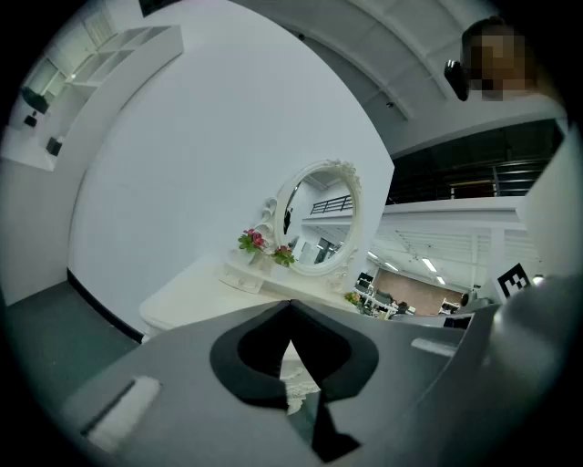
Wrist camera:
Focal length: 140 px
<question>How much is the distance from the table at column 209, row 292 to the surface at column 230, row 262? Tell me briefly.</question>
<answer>Roughly 13.6 centimeters.</answer>
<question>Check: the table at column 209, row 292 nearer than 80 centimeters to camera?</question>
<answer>yep</answer>
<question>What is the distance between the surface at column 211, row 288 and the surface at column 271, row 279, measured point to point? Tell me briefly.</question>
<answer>Roughly 22.2 centimeters in a straight line.</answer>
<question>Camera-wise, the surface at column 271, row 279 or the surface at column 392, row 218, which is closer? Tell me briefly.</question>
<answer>The nearer one is the surface at column 271, row 279.</answer>
